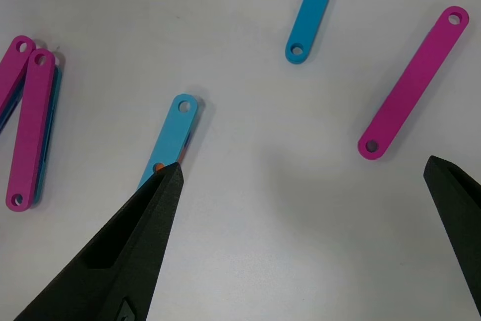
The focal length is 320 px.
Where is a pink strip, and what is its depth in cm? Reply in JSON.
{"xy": [441, 40], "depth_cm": 23.1}
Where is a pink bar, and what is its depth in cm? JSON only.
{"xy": [9, 75], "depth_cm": 25.5}
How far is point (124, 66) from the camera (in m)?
0.26
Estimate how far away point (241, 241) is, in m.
0.24
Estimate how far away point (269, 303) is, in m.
0.23
